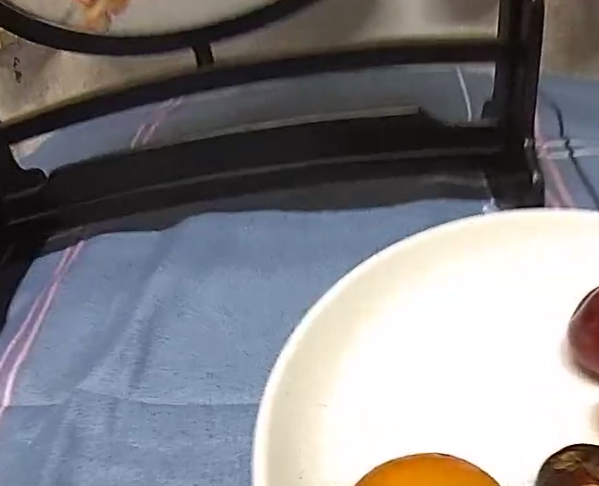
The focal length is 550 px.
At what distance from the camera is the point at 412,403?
203mm

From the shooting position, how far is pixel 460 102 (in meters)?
0.436

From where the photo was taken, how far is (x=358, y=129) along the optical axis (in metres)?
0.309

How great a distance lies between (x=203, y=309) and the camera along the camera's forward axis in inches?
11.09

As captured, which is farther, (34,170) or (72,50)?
(34,170)

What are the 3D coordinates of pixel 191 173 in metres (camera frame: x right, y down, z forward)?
(-0.066, -0.044, 0.331)

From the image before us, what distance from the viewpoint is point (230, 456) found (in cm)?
20.8

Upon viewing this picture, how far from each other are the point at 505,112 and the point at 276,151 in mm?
131

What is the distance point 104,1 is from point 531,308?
10.78 inches

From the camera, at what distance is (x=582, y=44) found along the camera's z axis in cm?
87.9

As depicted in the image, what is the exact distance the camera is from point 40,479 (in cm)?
21.0

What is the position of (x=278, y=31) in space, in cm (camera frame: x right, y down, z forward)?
(-5.3, -38.5, 94.9)

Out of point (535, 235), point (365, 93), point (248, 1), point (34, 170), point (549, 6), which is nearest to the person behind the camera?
point (535, 235)

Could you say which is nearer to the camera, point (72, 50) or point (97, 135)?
point (72, 50)

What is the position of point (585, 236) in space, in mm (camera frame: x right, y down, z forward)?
(138, -8, 244)

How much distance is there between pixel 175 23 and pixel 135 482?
0.225 metres

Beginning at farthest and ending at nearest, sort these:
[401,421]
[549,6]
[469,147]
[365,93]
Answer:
[549,6]
[365,93]
[469,147]
[401,421]

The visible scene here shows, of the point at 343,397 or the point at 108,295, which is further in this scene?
the point at 108,295

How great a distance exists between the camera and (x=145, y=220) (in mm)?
363

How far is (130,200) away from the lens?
342 mm

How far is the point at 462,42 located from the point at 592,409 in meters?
0.201

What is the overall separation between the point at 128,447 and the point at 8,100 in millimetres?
1108

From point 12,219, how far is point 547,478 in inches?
14.10
